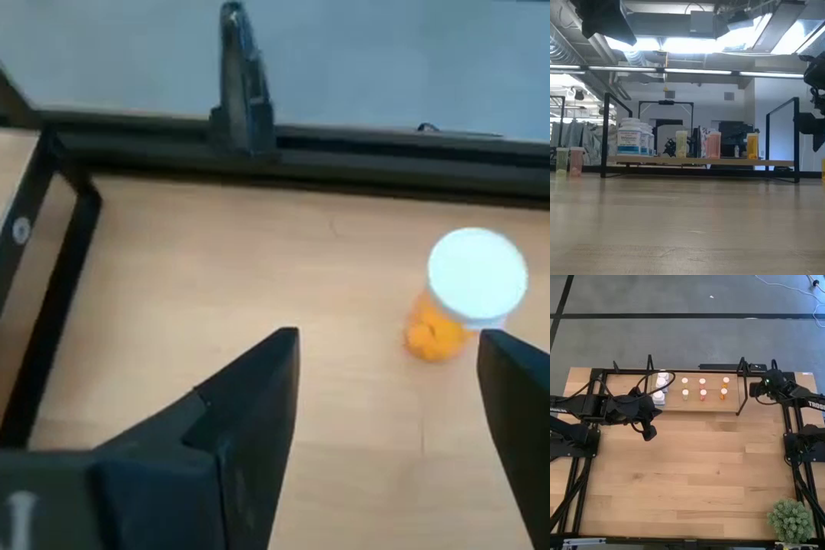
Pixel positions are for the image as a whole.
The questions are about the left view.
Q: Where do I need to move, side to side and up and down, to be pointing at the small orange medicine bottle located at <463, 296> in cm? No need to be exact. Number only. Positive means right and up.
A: +2, +1
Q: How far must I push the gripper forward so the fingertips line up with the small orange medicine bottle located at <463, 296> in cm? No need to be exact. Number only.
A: 2
